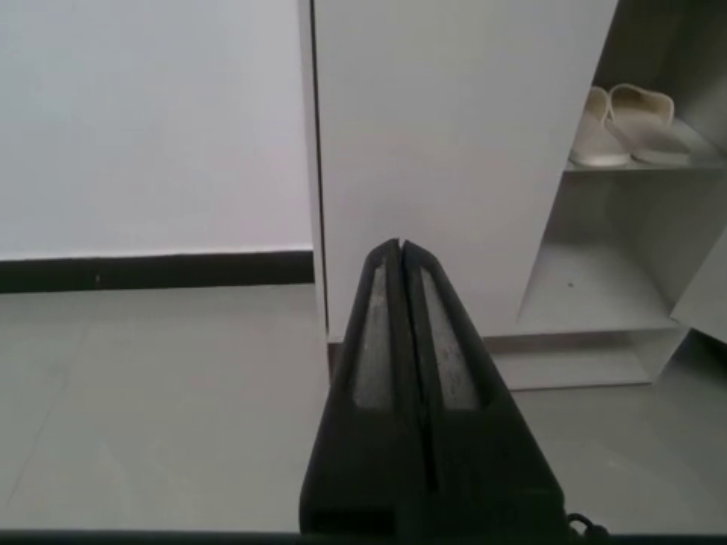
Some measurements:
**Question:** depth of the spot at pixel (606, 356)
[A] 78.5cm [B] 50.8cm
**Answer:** [A]

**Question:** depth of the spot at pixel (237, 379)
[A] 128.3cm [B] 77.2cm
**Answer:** [B]

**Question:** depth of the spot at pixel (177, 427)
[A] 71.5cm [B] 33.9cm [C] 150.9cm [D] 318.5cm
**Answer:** [A]

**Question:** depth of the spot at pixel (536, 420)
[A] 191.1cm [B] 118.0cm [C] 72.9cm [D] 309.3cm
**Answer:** [C]

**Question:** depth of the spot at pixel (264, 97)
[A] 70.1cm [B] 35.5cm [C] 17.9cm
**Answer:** [A]

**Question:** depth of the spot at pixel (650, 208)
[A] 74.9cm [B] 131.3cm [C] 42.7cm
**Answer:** [A]

